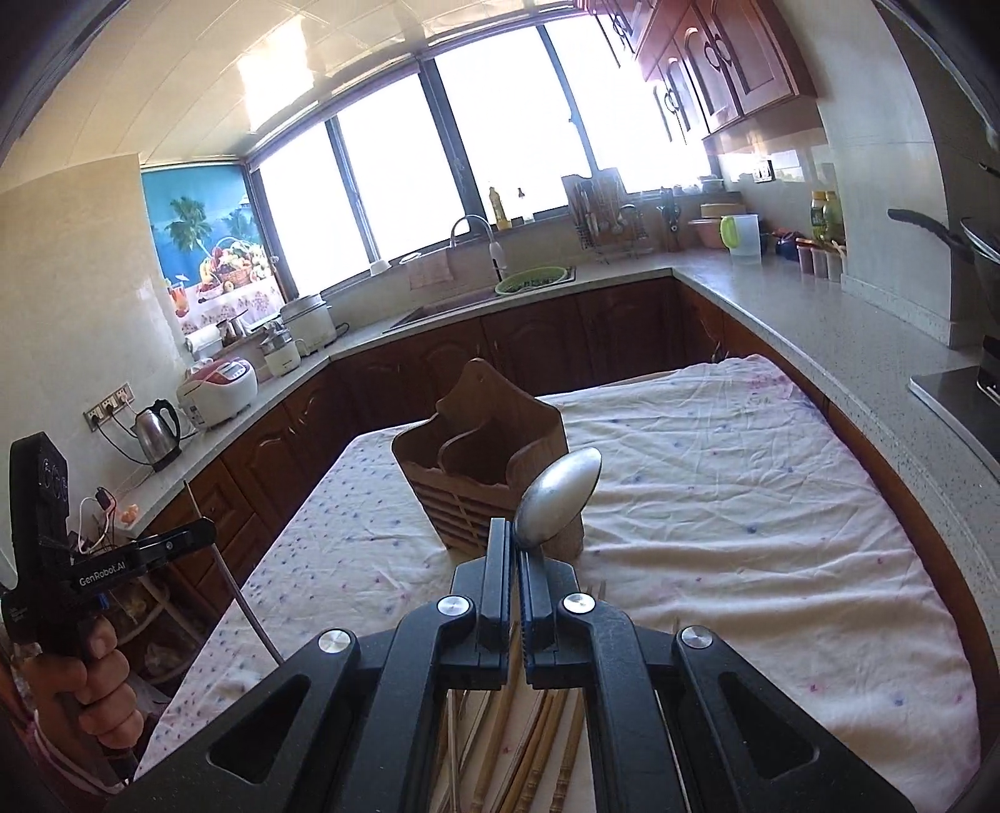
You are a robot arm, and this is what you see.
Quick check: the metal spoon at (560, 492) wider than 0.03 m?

Nope

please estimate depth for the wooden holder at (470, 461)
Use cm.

31.5 cm

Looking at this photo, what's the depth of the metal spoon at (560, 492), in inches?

4.4 in

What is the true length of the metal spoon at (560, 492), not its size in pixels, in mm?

38 mm

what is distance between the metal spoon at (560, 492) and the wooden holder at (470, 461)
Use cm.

20.9 cm

